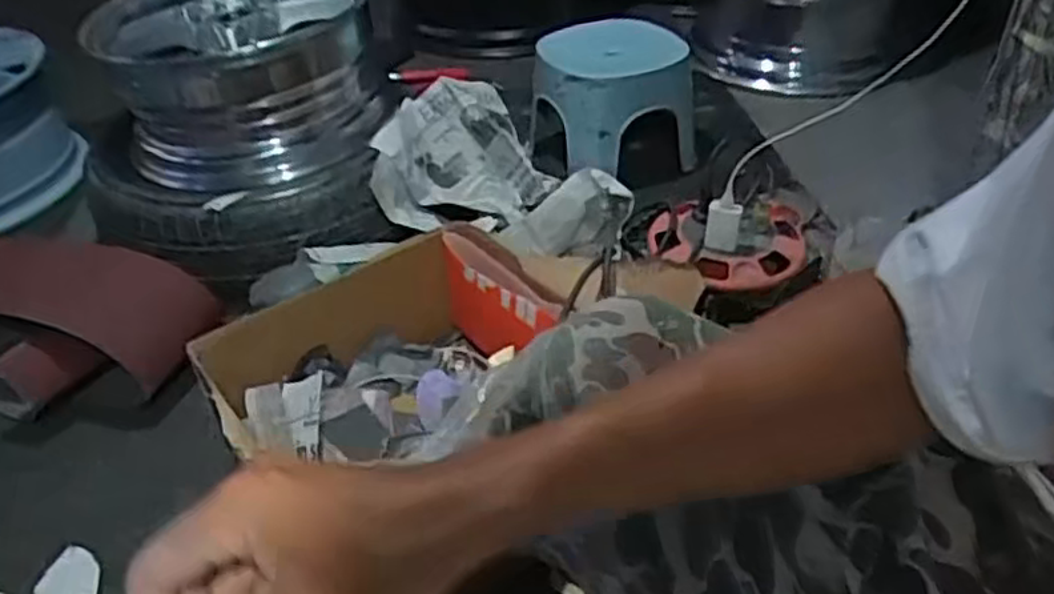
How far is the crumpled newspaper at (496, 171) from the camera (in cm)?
123.2
